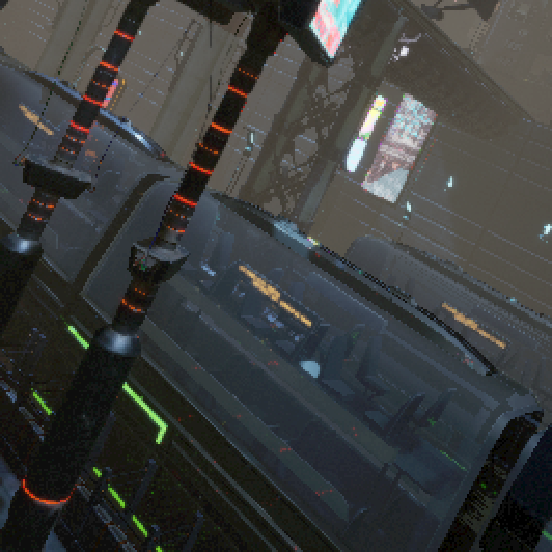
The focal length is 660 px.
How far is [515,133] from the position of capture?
32.8 m

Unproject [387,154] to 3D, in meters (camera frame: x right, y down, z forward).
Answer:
(6.45, -7.10, 37.34)

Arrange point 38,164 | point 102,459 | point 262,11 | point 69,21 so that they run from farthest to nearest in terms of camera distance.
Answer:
point 69,21
point 102,459
point 38,164
point 262,11

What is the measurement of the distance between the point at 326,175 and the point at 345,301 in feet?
40.0

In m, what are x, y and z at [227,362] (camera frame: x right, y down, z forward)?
(-0.88, 1.50, 13.68)

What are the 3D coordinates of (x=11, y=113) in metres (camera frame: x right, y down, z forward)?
(-7.60, -4.83, 19.37)

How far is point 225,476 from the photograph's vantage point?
36.7 ft

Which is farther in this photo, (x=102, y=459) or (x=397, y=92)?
(x=397, y=92)

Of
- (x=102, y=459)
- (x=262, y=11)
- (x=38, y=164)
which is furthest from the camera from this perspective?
(x=102, y=459)

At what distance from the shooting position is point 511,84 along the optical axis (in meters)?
45.4

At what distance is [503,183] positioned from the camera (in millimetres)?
32971

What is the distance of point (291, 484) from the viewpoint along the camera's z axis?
11.7 meters

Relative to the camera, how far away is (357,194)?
38.1 metres

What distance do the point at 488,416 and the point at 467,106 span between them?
16236mm

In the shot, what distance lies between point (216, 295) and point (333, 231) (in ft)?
89.4

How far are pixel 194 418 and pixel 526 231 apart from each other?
25186mm

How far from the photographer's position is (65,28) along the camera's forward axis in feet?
117

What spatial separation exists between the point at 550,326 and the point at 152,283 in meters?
11.3

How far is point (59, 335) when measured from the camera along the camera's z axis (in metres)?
14.3

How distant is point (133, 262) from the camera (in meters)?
7.58

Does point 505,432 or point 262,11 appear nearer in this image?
point 262,11

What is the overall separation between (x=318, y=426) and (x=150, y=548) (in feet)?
13.5
